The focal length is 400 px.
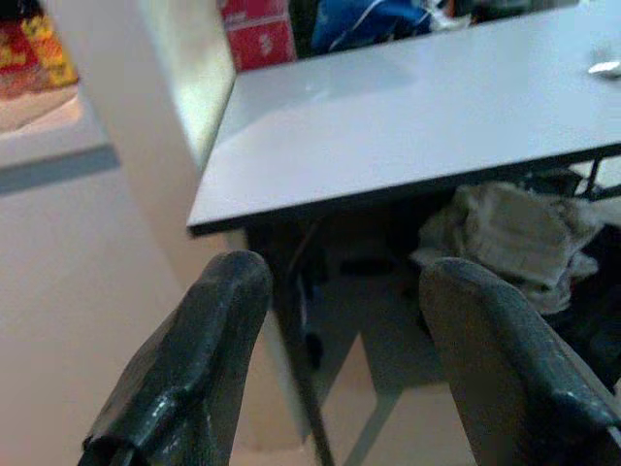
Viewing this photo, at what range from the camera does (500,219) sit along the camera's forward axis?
34.67 inches

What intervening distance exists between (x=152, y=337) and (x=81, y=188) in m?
0.52

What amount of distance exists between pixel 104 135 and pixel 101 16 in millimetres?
131

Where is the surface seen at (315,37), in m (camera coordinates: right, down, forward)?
(0.001, -0.501, 1.006)

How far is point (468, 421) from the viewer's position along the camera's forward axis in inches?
3.29

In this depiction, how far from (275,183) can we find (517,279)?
66.5cm

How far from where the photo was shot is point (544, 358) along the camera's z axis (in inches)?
2.41

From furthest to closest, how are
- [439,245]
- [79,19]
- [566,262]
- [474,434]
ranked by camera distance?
[439,245]
[566,262]
[79,19]
[474,434]

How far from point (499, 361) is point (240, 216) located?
0.32 metres

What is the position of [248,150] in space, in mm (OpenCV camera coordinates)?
(-84, -104, 500)

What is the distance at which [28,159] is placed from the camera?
1.567 ft

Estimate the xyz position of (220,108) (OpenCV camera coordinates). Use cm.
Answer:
(-16.3, -21.5, 67.7)

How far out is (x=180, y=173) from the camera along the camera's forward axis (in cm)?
47.4

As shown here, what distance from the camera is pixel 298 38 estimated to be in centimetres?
106.2

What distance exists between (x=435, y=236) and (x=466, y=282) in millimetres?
969

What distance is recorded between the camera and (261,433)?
2.758 feet

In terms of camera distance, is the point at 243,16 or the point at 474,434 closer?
the point at 474,434

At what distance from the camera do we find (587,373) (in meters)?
0.06

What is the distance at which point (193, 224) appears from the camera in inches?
14.52

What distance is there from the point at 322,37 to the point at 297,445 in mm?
963

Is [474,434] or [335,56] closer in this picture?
[474,434]

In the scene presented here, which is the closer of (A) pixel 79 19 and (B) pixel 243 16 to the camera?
(A) pixel 79 19

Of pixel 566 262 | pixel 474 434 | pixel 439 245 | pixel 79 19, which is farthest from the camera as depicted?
pixel 439 245
